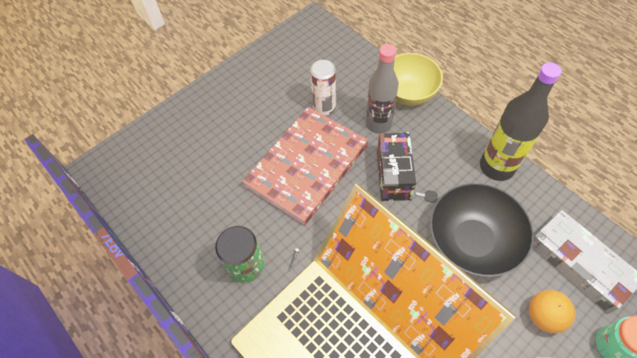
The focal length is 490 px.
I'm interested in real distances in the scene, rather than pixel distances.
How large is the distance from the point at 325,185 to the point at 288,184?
7.7 centimetres

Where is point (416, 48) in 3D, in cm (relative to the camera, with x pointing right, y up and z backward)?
(44.2, 58.6, -219.0)

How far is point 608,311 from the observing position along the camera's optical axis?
88.0 centimetres

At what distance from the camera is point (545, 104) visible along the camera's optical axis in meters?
0.836

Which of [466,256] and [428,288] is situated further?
[466,256]

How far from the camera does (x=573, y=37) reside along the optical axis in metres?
2.190

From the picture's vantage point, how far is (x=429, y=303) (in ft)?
2.633

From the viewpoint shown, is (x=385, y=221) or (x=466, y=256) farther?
(x=466, y=256)

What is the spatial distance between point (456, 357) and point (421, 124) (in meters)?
0.516

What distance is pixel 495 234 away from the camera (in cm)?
96.3

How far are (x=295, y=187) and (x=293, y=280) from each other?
7.70 inches

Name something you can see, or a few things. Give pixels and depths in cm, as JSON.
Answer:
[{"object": "bottle", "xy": [382, 92], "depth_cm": 97.1}, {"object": "can", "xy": [239, 253], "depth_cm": 85.0}]

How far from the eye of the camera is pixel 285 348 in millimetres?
864

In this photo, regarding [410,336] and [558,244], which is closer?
[410,336]

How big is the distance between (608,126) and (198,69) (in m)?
1.731

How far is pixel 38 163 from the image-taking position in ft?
6.436

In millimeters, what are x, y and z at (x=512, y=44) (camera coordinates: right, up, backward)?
(870, 603, -2182)

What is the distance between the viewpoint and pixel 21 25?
235.1 cm
